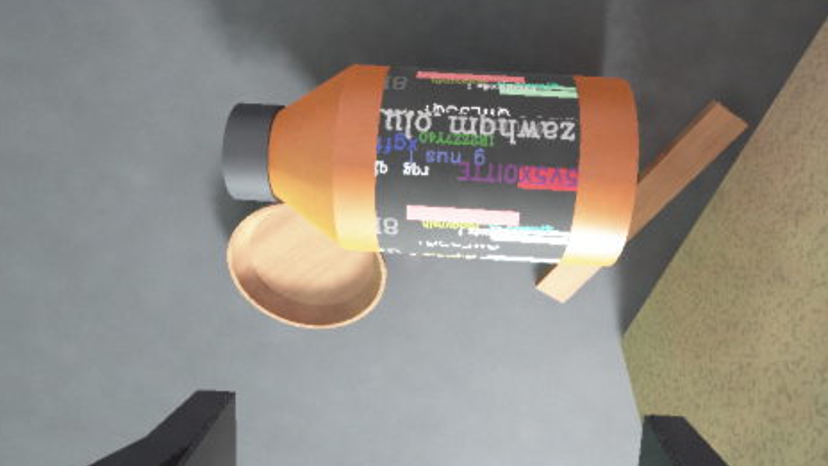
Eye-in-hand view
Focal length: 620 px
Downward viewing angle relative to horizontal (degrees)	54
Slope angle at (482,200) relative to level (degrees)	10
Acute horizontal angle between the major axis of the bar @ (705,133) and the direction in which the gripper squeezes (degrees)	59
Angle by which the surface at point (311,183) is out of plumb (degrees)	55
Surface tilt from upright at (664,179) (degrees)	90
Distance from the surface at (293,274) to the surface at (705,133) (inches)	6
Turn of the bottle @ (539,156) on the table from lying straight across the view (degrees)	1
